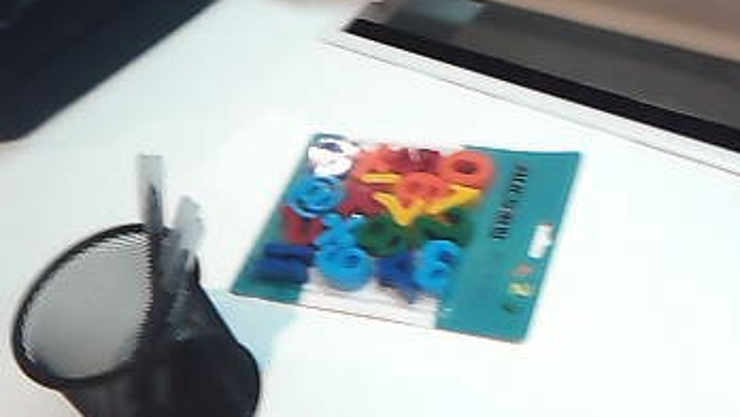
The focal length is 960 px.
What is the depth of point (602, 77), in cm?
60.1
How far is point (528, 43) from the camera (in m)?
0.64
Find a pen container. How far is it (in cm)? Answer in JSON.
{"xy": [135, 367], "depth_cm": 41.4}
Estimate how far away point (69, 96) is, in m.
0.72
